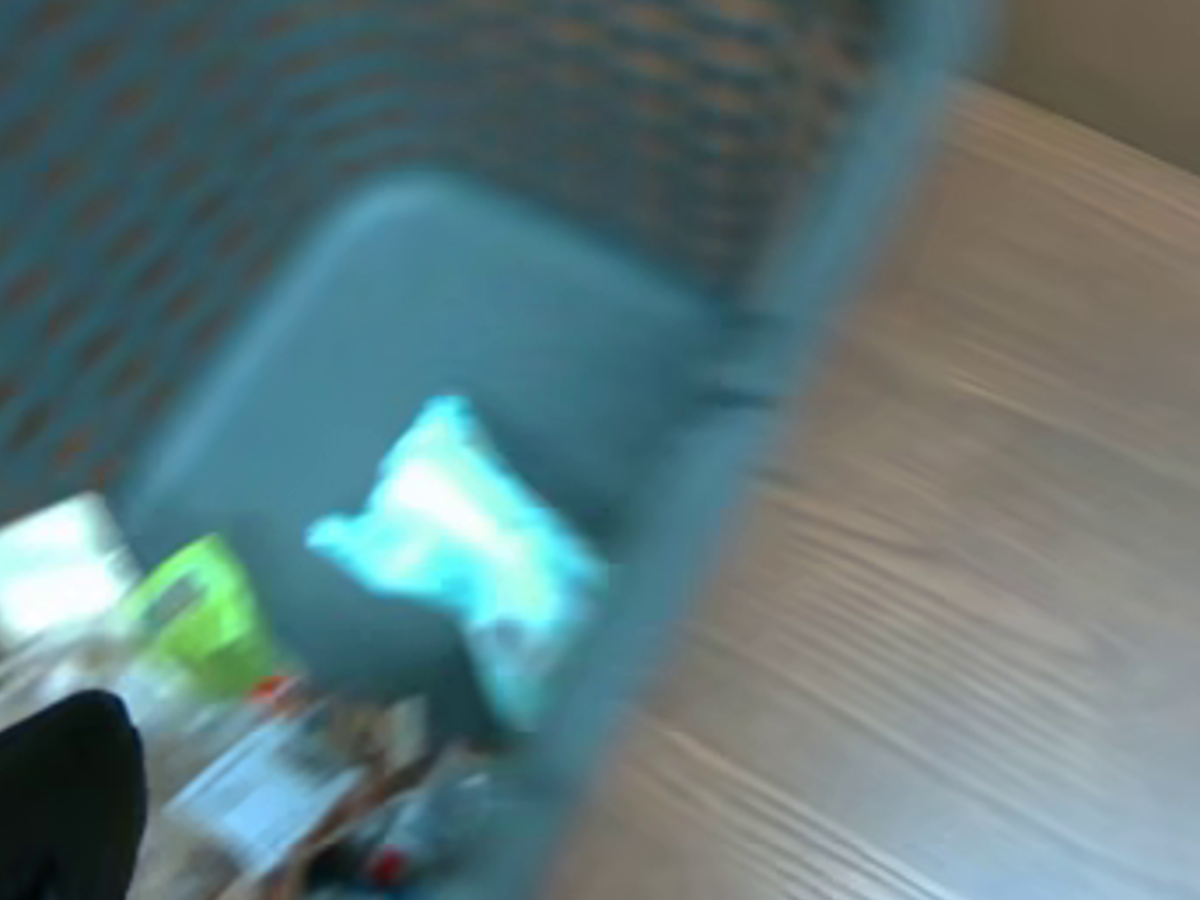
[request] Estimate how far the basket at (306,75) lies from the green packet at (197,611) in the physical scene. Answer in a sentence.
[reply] The vector from the green packet at (197,611) to the basket at (306,75) has a length of 8.8 inches.
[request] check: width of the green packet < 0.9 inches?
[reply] no
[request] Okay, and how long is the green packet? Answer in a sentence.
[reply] A ruler laid along the green packet would read about 2.4 inches.
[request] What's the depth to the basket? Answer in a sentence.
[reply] The estimated depth of the basket from the camera is 18.9 inches.
